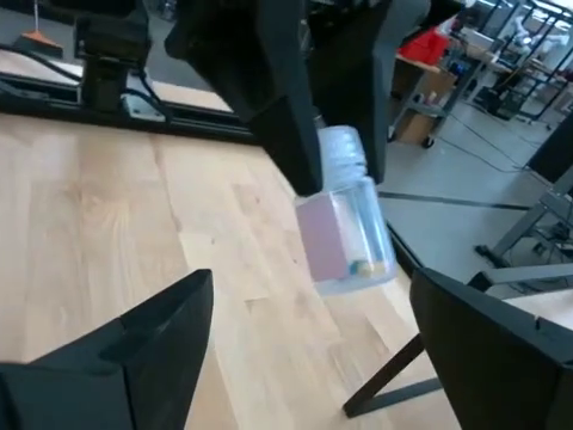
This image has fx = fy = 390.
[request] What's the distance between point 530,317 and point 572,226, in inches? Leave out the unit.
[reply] 106.8
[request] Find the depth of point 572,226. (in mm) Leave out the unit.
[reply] 2267
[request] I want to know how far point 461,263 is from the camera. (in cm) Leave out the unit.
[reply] 236.5
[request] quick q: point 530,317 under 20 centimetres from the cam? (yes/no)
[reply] yes
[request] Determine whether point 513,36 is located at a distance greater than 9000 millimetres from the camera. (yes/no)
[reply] no
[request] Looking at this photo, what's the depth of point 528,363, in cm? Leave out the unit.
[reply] 6.5
